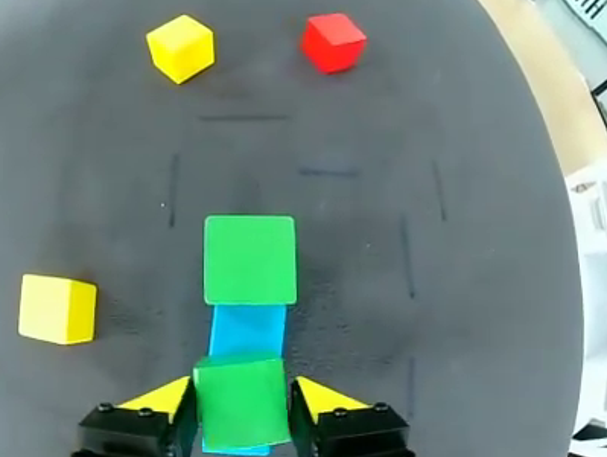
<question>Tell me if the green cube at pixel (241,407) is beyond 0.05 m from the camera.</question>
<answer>Yes.</answer>
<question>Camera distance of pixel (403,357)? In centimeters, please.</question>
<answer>16.3 cm.</answer>
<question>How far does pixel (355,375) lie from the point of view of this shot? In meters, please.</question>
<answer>0.155 m.</answer>
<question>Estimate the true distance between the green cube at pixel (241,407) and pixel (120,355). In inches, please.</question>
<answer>3.4 in.</answer>
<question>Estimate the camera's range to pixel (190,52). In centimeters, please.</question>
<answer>16.7 cm.</answer>
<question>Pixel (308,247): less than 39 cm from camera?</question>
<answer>Yes.</answer>
